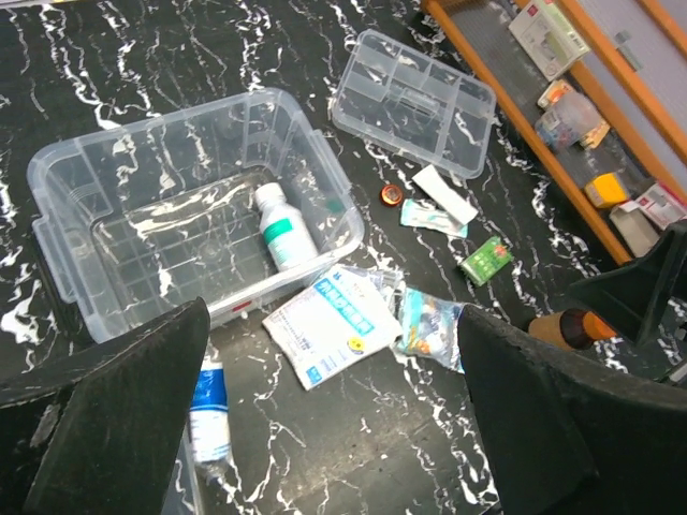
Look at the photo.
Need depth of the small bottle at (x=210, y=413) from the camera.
Maybe 0.357 m.
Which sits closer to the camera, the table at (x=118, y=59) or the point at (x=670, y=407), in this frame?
Looks like the point at (x=670, y=407).
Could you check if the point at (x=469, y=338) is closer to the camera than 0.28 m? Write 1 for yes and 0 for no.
1
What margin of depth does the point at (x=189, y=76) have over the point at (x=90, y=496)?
Something like 0.409 m.
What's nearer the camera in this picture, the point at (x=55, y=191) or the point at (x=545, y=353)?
The closer one is the point at (x=545, y=353).
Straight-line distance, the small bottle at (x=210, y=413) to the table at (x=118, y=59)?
Roughly 0.403 m.
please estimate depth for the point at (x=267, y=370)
I'd say 0.411 m.
